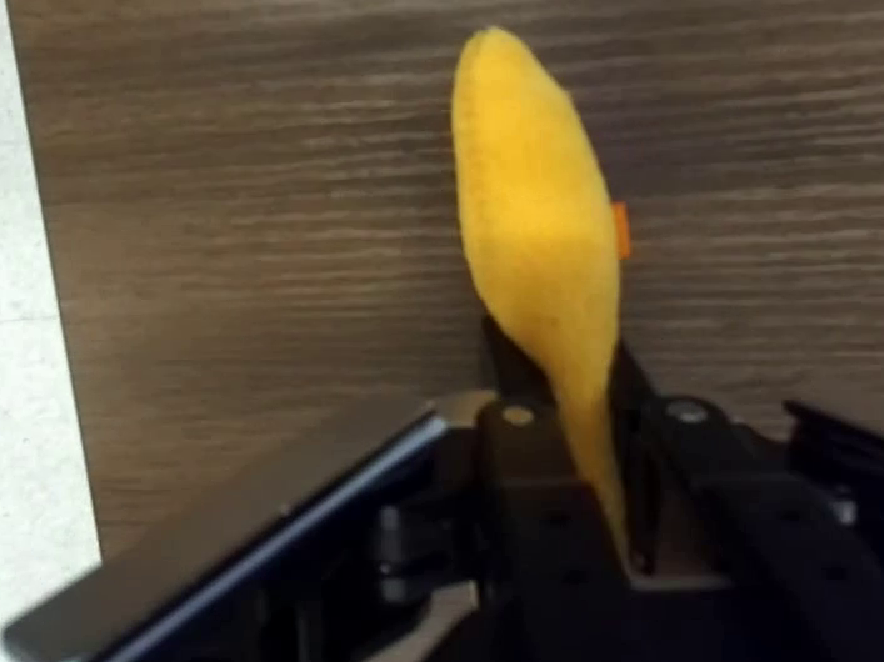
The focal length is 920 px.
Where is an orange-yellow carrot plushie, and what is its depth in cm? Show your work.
Position in the image: (532, 186)
Opposite edges: (483, 299), (620, 280)
Size in the image = √((620 - 483)² + (299 - 280)²) = 138 px
Real size ≈ 2.4 cm
Distance from the camera = focal length · real size / size in the image = 920 · 2.4 / 138 = 16.0 cm
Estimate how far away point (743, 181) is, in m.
0.179
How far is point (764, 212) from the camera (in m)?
0.180
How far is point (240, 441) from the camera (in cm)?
20.7
